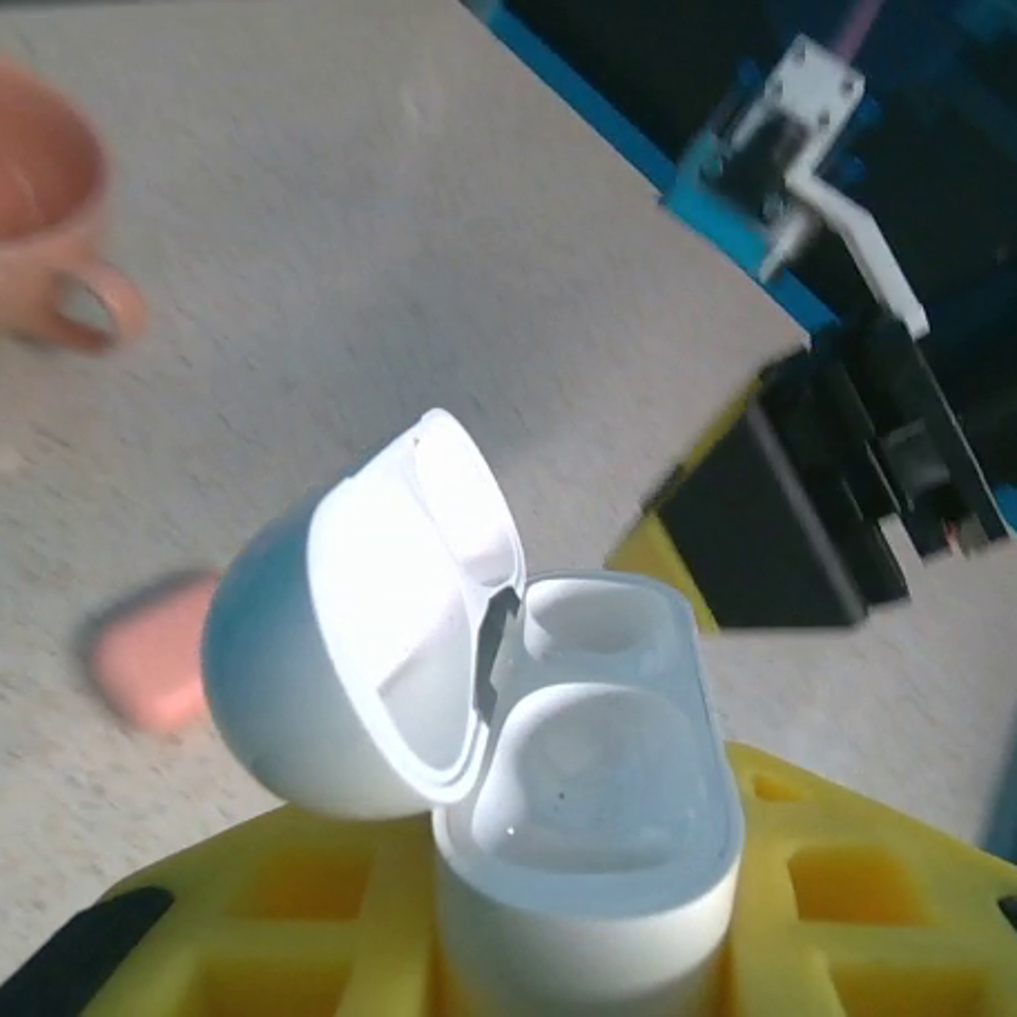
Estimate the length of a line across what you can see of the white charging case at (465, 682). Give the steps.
Actual span ~ 3.9 cm
Edges: (302, 505), (717, 957)
Span in pixels = sqrt((717 - 302)**2 + (957 - 505)**2) = 614 px
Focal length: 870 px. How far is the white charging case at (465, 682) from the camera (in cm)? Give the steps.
Distance from the camera = focal length * actual span / span in pixels = 870 * 3.9 / 614 = 5.5 cm
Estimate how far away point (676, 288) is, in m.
0.630
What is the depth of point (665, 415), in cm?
54.3
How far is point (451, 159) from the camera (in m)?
0.591
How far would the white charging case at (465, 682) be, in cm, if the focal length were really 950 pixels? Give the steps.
Distance from the camera = focal length * actual span / span in pixels = 950 * 3.9 / 614 = 6.0 cm
